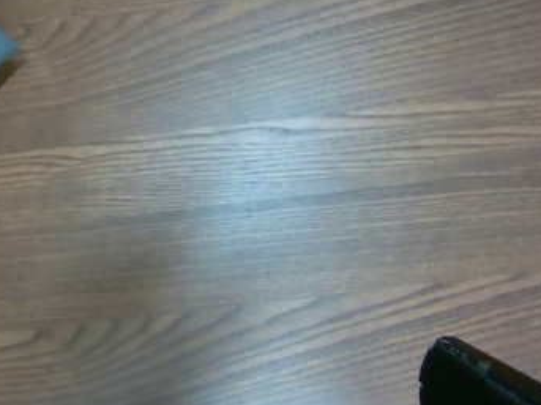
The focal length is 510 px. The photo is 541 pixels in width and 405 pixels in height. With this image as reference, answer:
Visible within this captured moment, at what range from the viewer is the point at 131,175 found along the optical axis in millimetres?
457

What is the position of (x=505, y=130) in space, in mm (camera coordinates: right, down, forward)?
(213, -68, 512)

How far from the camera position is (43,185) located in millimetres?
445

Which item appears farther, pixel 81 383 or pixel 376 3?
pixel 376 3

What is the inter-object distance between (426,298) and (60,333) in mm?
329

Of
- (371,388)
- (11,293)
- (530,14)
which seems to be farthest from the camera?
(530,14)

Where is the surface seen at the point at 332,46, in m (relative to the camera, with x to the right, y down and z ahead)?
(0.056, -0.148, 0.492)

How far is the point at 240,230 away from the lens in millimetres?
470

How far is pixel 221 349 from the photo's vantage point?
0.462 meters

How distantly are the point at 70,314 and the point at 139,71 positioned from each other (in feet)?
0.762

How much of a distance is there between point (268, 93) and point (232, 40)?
6.2cm

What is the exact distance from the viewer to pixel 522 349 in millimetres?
502

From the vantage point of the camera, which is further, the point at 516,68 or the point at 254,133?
the point at 516,68

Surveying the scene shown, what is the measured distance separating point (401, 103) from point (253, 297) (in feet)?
0.741

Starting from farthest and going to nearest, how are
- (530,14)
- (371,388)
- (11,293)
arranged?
1. (530,14)
2. (371,388)
3. (11,293)

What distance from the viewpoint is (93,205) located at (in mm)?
451

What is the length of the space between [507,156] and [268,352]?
0.282 m

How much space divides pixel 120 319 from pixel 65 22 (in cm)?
28.3

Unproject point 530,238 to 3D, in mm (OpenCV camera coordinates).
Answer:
(231, 32, 509)

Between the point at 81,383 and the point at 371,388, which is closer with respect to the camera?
the point at 81,383

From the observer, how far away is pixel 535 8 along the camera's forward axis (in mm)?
523

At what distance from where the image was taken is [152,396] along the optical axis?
0.451 m

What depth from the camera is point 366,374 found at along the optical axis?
48.0cm
